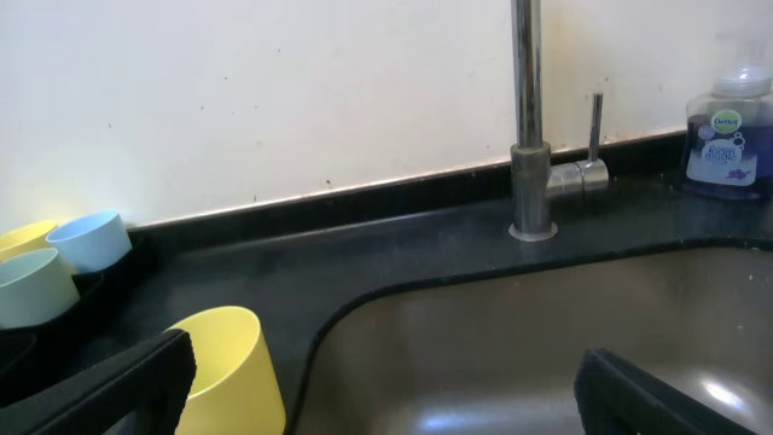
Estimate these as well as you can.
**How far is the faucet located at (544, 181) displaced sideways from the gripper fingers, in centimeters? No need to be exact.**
15 cm right.

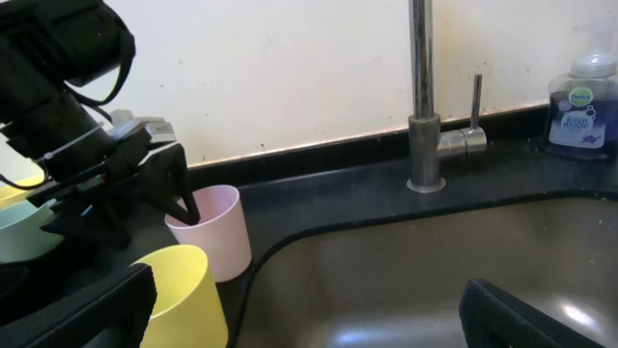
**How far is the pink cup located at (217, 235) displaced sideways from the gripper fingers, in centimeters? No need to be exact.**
9 cm left.

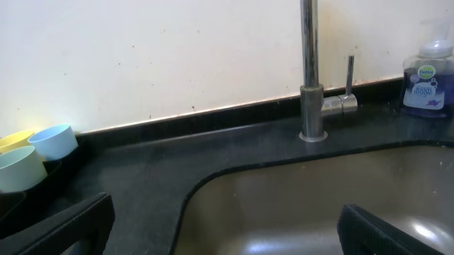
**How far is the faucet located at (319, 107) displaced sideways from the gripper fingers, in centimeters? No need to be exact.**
15 cm right.

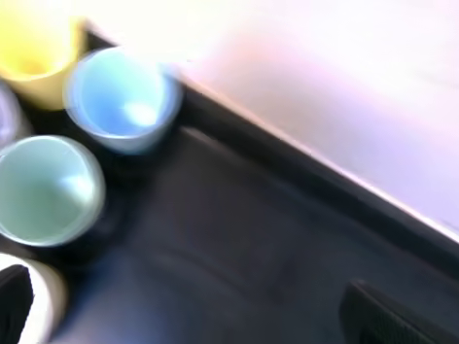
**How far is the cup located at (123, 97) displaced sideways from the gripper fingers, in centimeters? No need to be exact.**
5 cm left.

